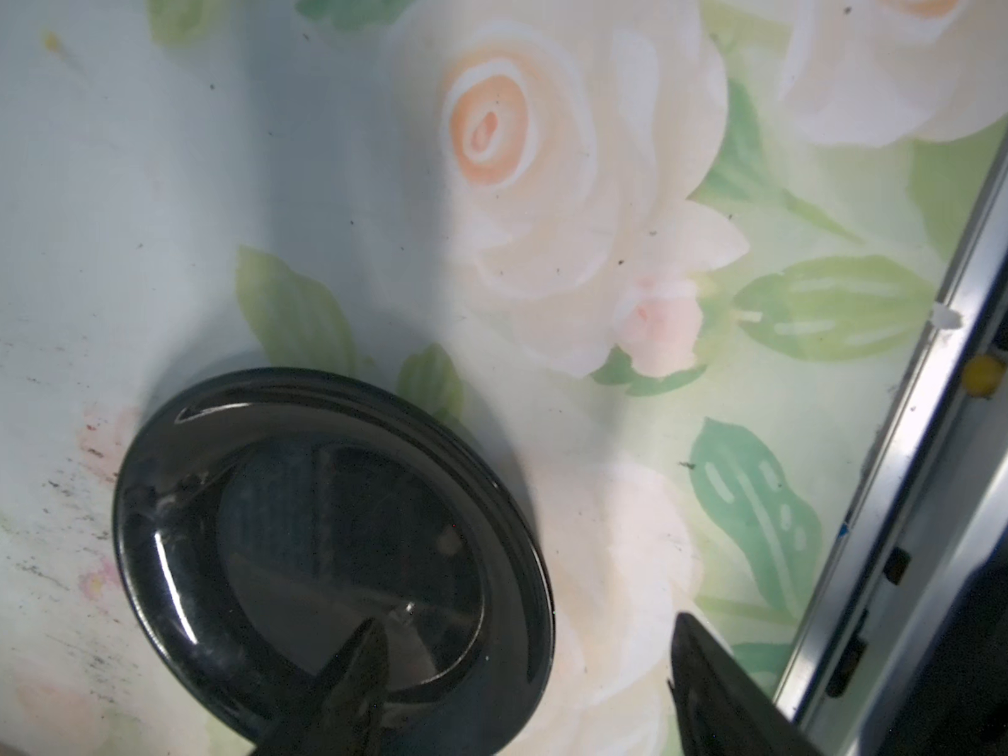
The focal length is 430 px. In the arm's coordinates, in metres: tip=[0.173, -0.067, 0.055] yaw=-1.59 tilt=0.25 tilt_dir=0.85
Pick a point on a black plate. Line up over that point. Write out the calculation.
Black plate: at (308, 510)
Where the gripper would land: (544, 514)
Error right in the image ≈ -0.079 m
Error up in the image ≈ -0.002 m
Image right, in the arm's axes = (cos(yaw), sin(yaw)) = (cos(-1.59), sin(-1.59)) = (-0.019, -1.000)
Image up, in the arm's axes = (-sin(yaw), cos(yaw)) = (1.000, -0.019)
Move = error right * image right + error up * image up = -0.079 * (-0.019, -1.000) + (-0.002) * (1.000, -0.019) = (0.000, 0.079) m
Target = tip + move = (0.173, -0.067) + (0.000, 0.079) = (0.173, 0.012) m
Length of the move = sqrt(0.000^2 + 0.079^2) = 0.079 m
Lined up to begin with (within 0.02 m)? 0.079 >= 0.02, so no
